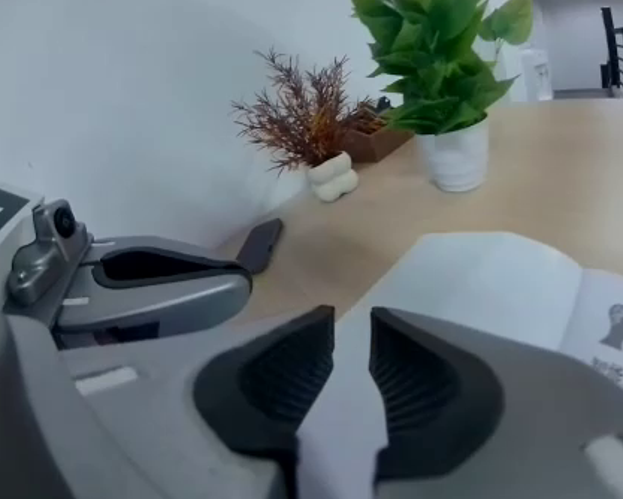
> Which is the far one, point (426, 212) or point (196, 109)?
Point (196, 109).
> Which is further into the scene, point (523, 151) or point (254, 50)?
Point (254, 50).
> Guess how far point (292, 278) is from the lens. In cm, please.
32.0cm.
